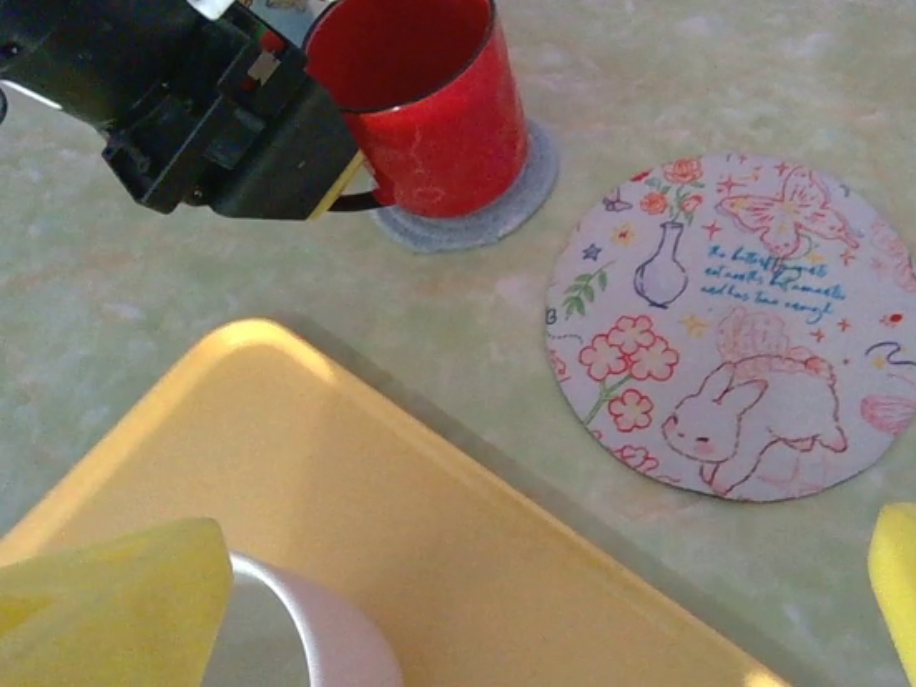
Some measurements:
Q: Picture the gripper moving 60 cm forward the way it points: would its fingertips end up past the small grey coaster at <499, 208>? Write 1 for yes and 0 for no.
A: 1
Q: in this photo, which way does the small grey coaster at <499, 208> have to slide to end up at the round bunny-print coaster at <740, 330>: right or left?
A: Right.
